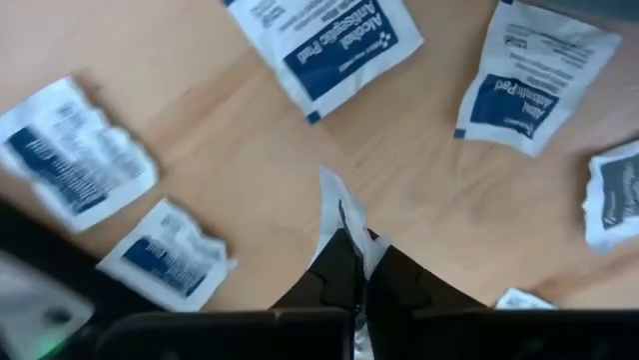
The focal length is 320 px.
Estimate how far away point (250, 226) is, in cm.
14.2
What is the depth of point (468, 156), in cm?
13.2
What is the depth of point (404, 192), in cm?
13.9
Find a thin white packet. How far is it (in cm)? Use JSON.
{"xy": [85, 166], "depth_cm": 12.2}
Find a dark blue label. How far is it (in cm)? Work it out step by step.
Pixel: (357, 36)
Endpoints: (327, 26), (357, 69)
Size in the image = √((357 - 327)² + (69 - 26)²) = 52 px
Physical size ≈ 1.7 cm
Depth = focal length · physical size / size in the image = 320 · 1.7 / 52 = 10.5 cm
